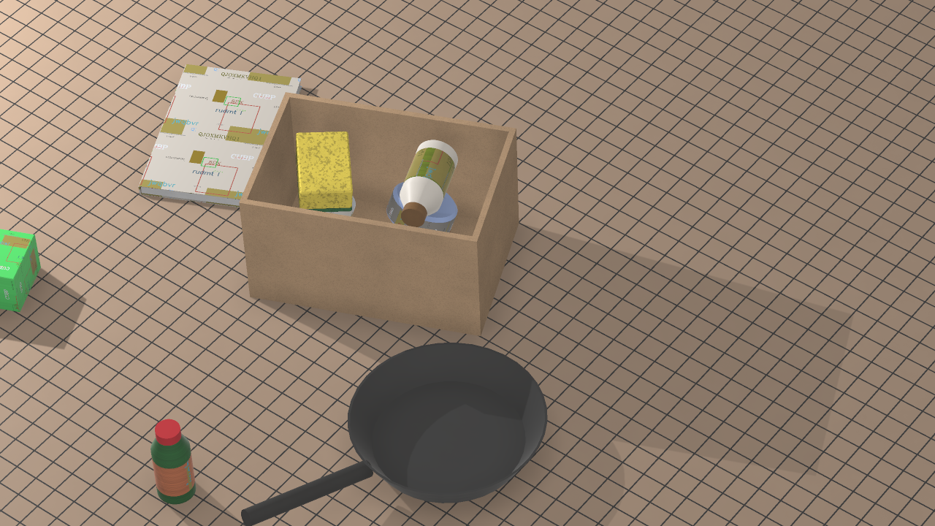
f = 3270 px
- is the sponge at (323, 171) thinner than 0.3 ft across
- Yes.
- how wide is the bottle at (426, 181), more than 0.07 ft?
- Yes.
